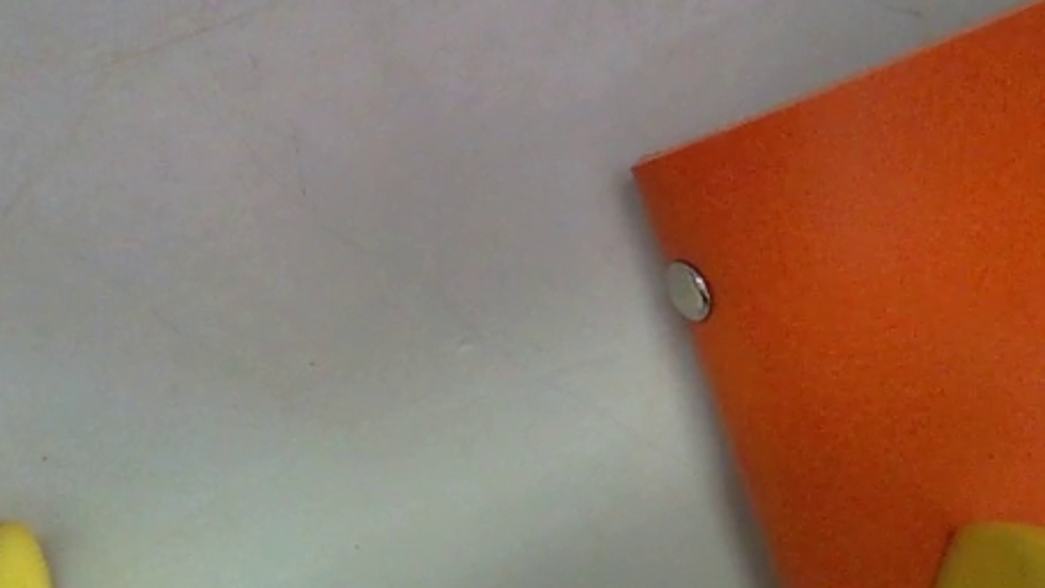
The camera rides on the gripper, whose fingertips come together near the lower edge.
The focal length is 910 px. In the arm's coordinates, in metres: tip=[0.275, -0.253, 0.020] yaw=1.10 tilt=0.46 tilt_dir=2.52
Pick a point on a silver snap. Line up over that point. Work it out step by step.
Silver snap: at (687, 288)
Spot straight below the gripper: (493, 552)
Gap right in the picture: about 0.019 m
Gap up in the picture: about 0.029 m
Picture right, in the arm's axes = (cos(yaw), sin(yaw)) = (cos(1.10), sin(1.10)) = (0.454, 0.891)
Picture up, in the arm's axes = (-sin(yaw), cos(yaw)) = (-0.891, 0.454)
Move = gap right * picture right + gap up * picture up = 0.019 * (0.454, 0.891) + 0.029 * (-0.891, 0.454) = (-0.017, 0.030) m
New position = tip + move = (0.275, -0.253) + (-0.017, 0.030) = (0.258, -0.223) m
Length of the move = sqrt((-0.017)^2 + 0.030^2) = 0.034 m
Lined up before the move (within 0.02 m)? 0.034 >= 0.02, so no
